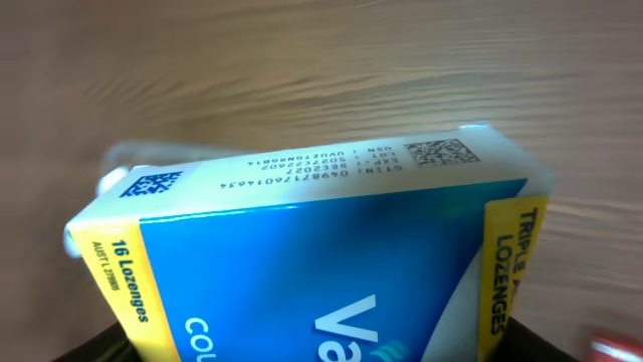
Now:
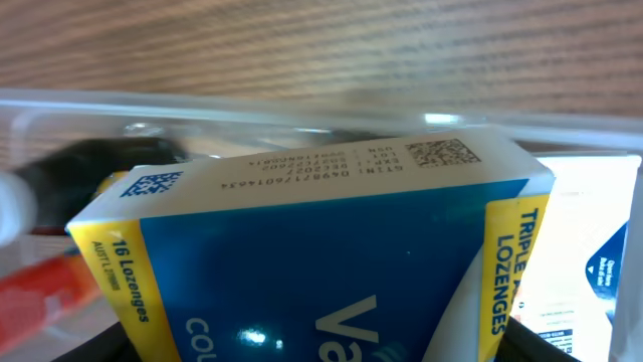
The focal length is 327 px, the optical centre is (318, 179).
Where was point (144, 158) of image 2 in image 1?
hidden
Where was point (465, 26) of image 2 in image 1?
[340, 124]
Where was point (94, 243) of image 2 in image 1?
on the gripper
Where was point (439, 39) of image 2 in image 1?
[328, 129]
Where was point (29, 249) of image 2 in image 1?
hidden
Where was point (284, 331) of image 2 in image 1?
moved
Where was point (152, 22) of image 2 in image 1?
[200, 116]
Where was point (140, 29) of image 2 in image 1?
[194, 119]
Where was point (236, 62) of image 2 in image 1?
[236, 136]
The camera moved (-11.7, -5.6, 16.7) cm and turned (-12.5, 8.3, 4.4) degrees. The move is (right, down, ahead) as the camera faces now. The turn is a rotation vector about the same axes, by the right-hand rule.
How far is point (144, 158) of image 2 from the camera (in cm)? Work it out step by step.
Same point in image 1: hidden, so can't triangulate
Depth ≈ 18.7 cm
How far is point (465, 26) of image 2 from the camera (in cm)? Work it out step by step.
Same point in image 1: (340, 124)
Lens distortion: small
With the camera's turn undone = (340, 124) rotated by (12.5, -8.3, -4.4) degrees = (285, 47)
Parallax in x = 285 − 465 = -180 px
Pixels from centre = 285 − 318 = -33 px
Depth = (focal length × move right − pixels from centre × move ahead) / parallax = (327 × (-11.7) − (-33) × 16.7) / (-180) = (-3825.9 − (-551.1)) / (-180) = -3274.8 / (-180) = 18.2 cm
